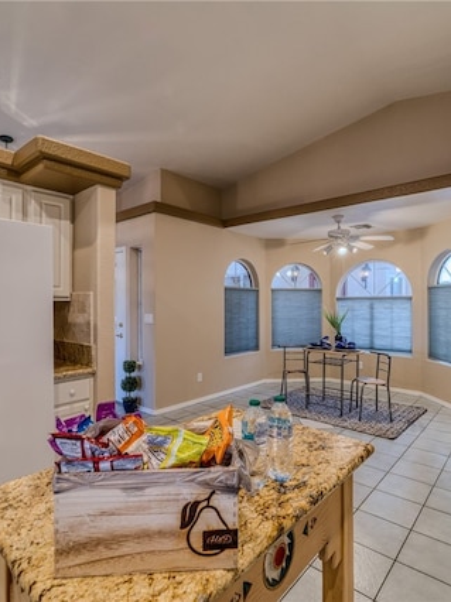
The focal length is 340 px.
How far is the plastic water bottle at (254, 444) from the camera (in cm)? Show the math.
Opposite edges: (254, 398), (254, 489)
Physical span ≈ 30.1 cm
Apparent span = 489 - 398 = 91 px
Depth = focal length × physical span / apparent span = 340 × 30.1 / 91 = 112.5 cm
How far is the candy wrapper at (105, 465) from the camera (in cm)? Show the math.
Opposite edges: (56, 466), (144, 462)
Physical span ≈ 16.4 cm
Apparent span = √((144 - 56)² + (466 - 462)²) = 88 px
Depth = focal length × physical span / apparent span = 340 × 16.4 / 88 = 63.4 cm
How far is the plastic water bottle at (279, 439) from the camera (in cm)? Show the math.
Opposite edges: (280, 394), (279, 483)
Physical span ≈ 28.1 cm
Apparent span = √((280 - 279)² + (483 - 394)²) = 89 px
Depth = focal length × physical span / apparent span = 340 × 28.1 / 89 = 107.3 cm
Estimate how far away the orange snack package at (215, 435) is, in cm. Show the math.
Opposite edges: (226, 406), (217, 465)
Physical span ≈ 13.7 cm
Apparent span = √((226 - 217)² + (465 - 406)²) = 60 px
Depth = focal length × physical span / apparent span = 340 × 13.7 / 60 = 77.6 cm
